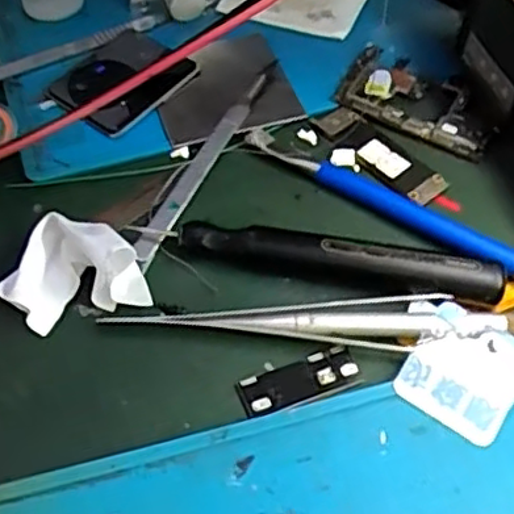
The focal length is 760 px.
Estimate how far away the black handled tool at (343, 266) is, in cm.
29.8
